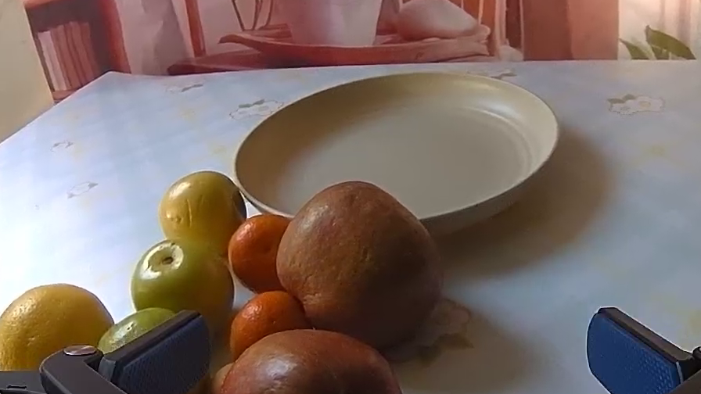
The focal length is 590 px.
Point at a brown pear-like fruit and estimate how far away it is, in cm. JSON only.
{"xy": [357, 262], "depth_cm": 20.9}
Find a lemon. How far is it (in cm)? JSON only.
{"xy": [48, 324], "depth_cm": 19.6}
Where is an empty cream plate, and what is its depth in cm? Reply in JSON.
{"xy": [403, 147], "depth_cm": 38.2}
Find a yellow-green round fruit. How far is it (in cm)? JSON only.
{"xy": [201, 211], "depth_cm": 28.5}
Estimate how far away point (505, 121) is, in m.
0.38
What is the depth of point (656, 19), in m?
0.59
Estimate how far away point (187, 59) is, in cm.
75.4
